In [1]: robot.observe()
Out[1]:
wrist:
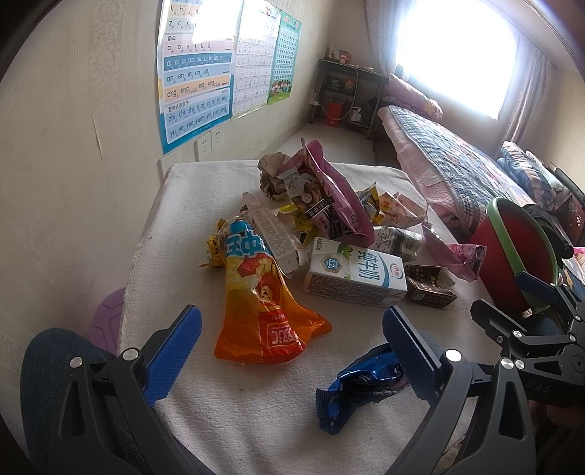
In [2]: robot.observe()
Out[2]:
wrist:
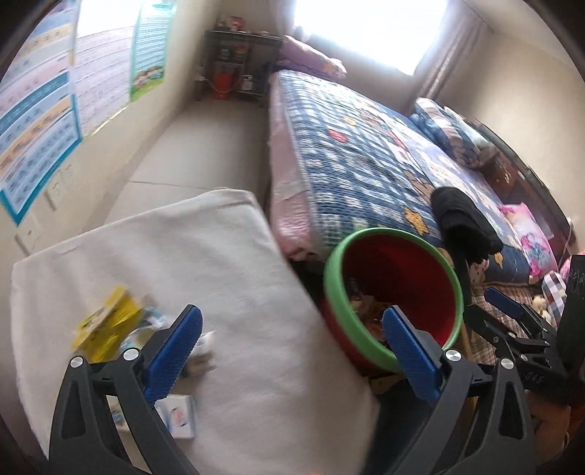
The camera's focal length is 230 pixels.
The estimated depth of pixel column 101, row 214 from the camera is 28in.
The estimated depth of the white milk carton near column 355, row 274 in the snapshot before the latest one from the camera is 9in.
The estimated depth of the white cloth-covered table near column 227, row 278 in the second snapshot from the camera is 13in.
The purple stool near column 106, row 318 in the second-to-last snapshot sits 14in from the camera.
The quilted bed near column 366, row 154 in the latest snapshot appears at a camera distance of 25in.
